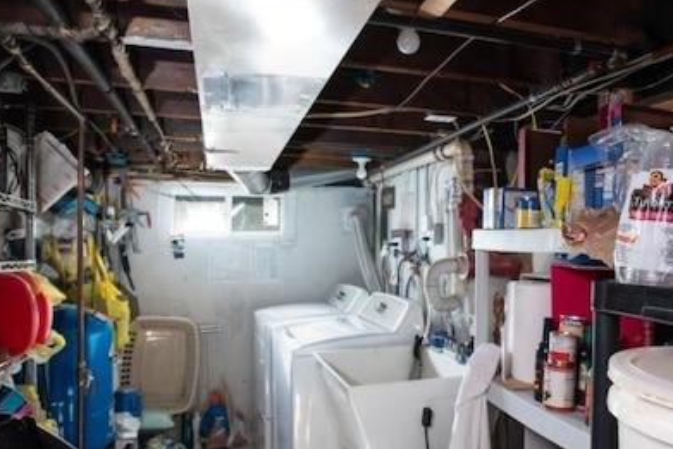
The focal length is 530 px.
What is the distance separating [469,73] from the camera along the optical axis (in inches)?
77.1

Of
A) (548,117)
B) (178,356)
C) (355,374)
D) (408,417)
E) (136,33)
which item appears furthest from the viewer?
(178,356)

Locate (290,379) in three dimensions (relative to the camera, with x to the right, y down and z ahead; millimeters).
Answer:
(-245, 861, 2939)

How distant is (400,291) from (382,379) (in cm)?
89

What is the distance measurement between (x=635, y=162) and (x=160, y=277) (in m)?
4.24

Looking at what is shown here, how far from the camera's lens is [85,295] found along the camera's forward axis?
3482 mm

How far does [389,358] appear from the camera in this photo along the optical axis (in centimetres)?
298

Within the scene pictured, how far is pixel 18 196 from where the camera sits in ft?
8.35

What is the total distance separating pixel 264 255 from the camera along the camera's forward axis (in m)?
4.71

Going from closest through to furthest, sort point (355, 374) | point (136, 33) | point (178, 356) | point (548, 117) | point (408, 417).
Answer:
1. point (136, 33)
2. point (408, 417)
3. point (548, 117)
4. point (355, 374)
5. point (178, 356)

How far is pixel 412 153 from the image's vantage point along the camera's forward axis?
3313mm

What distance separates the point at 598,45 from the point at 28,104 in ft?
8.08

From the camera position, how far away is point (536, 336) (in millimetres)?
1417

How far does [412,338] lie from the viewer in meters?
3.05

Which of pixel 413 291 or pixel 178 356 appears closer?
pixel 413 291

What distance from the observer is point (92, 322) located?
10.2 feet

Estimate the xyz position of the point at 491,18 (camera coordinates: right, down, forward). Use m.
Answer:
(0.44, -0.58, 1.45)

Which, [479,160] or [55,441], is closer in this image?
[55,441]

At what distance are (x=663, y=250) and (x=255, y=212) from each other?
4250 mm

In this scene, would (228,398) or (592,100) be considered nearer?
(592,100)

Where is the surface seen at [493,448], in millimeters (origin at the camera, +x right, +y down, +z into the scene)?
(490, 696, 1572)

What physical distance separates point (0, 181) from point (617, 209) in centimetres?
254

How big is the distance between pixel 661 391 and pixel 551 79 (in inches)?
67.0
